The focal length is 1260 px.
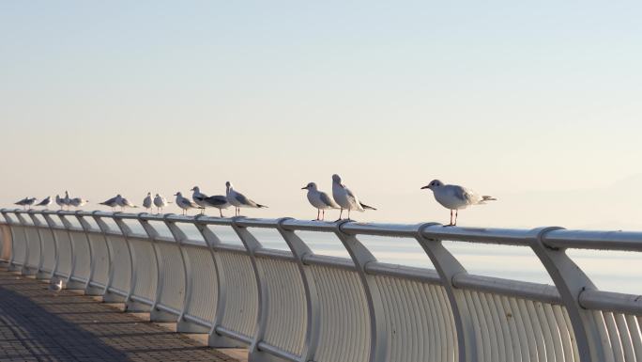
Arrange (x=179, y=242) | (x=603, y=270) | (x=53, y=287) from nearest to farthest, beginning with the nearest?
(x=179, y=242) → (x=53, y=287) → (x=603, y=270)

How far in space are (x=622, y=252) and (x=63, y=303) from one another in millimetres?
14386

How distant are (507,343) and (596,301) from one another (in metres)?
1.34

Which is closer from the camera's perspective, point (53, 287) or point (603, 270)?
point (53, 287)

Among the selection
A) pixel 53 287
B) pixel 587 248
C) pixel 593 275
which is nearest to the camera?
pixel 587 248

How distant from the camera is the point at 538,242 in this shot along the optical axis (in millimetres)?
5668

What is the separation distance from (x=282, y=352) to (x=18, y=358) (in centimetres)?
253

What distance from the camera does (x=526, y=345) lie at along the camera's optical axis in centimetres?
658

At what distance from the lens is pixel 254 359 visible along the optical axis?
11.4m

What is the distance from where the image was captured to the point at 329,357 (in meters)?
9.80

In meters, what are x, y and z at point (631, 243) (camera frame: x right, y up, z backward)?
(1.21, -0.24, -4.90)

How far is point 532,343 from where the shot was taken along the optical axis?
21.3 feet

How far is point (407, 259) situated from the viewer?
38.9 metres

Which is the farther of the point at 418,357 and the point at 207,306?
the point at 207,306

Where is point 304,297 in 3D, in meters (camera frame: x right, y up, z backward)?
(-0.14, -0.98, -10.59)

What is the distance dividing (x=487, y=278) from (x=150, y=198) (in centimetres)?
3058

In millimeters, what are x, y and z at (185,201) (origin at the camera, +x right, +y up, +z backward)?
(-3137, -478, -29109)

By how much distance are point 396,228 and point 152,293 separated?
9169 mm

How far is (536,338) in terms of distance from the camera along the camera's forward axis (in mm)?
6457

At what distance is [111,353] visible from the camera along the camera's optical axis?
12.1 metres

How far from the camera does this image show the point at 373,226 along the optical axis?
817cm

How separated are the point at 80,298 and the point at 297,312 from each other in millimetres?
9468

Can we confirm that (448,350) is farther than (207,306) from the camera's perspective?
No
